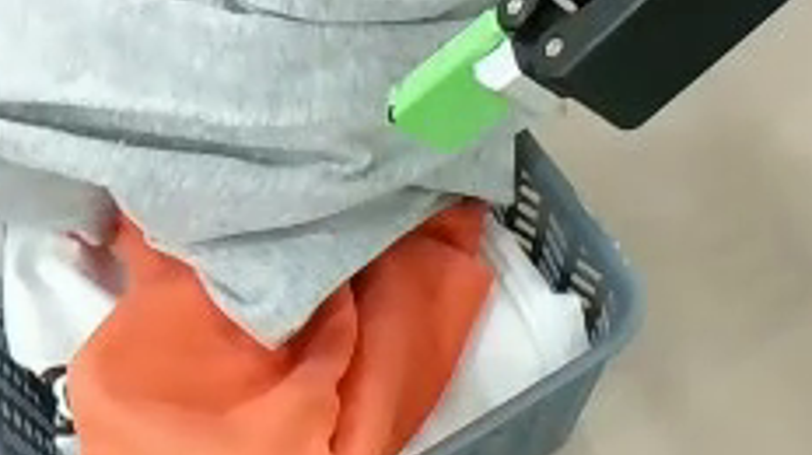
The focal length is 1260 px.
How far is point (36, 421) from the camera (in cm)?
45.9
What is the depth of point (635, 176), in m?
0.56
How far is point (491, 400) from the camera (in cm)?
44.1
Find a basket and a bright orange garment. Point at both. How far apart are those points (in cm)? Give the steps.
Basket: pixel (582, 260), depth ≈ 43.0 cm
Bright orange garment: pixel (222, 442), depth ≈ 38.7 cm
Gap across the image ≈ 13.9 cm
Depth gap = 43.0 - 38.7 = 4.3 cm
Distance = sqrt(gap across the image^2 + depth gap^2) = sqrt(13.9^2 + 4.3^2) = 14.5 cm
